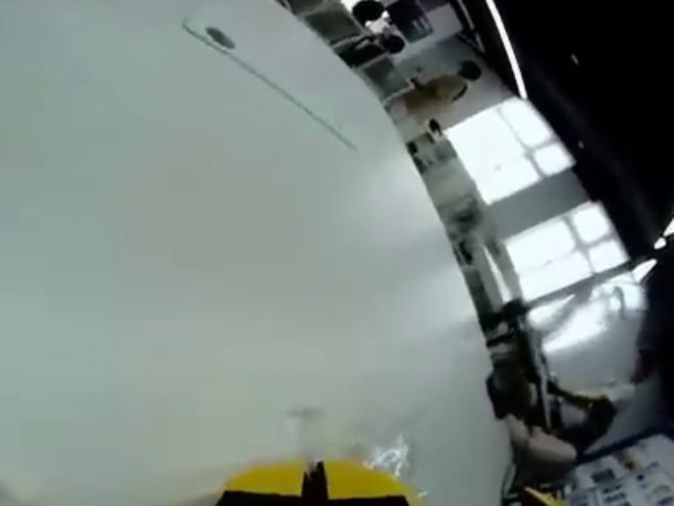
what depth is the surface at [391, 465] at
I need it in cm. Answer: 20.3
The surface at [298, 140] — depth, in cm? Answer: 32.4
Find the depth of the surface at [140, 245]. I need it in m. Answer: 0.129
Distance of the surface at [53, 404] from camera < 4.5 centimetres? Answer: nope
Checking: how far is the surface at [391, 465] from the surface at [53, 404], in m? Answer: 0.214
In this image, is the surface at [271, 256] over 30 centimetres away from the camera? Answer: nope
